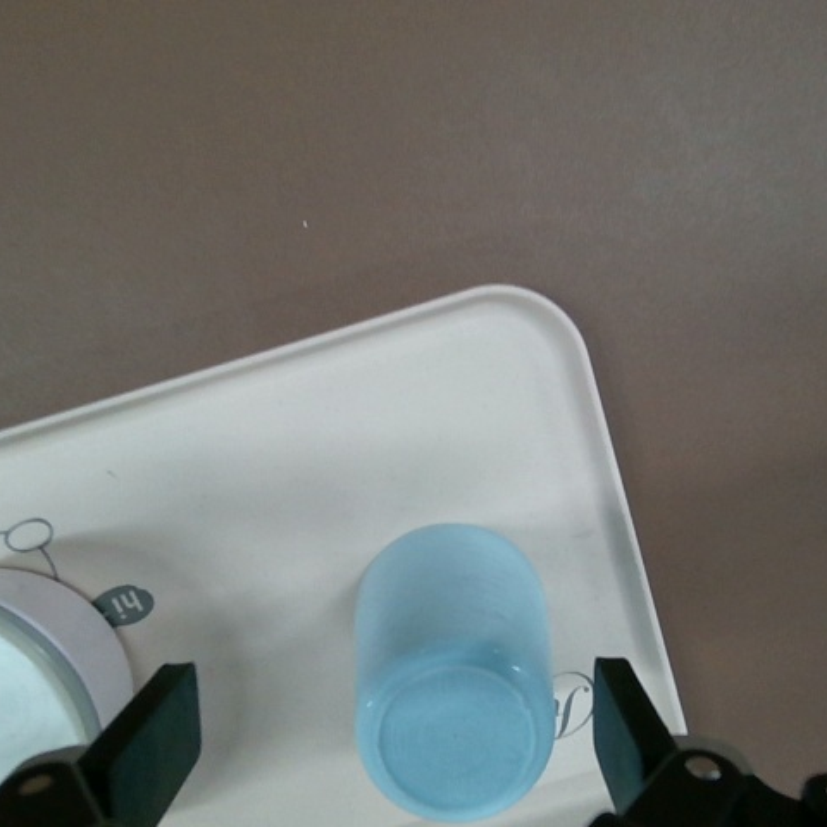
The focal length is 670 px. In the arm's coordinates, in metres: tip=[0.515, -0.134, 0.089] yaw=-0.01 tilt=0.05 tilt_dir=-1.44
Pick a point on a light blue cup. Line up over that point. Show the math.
Light blue cup: at (453, 693)
Going straight down, the gripper lands at: (400, 659)
Gap right in the picture ~ 0.013 m
Gap up in the picture ~ -0.007 m
Picture right, in the arm's axes = (cos(yaw), sin(yaw)) = (cos(-0.01), sin(-0.01)) = (1.000, -0.010)
Picture up, in the arm's axes = (-sin(yaw), cos(yaw)) = (0.010, 1.000)
Move = gap right * picture right + gap up * picture up = 0.013 * (1.000, -0.010) + (-0.007) * (0.010, 1.000) = (0.013, -0.007) m
Goal = tip + move = (0.515, -0.134) + (0.013, -0.007) = (0.528, -0.141) m
Distance to move = sqrt(0.013**2 + (-0.007)**2) = 0.015 m
Lined up before moving (within 0.02 m)? 0.015 < 0.02, so yes
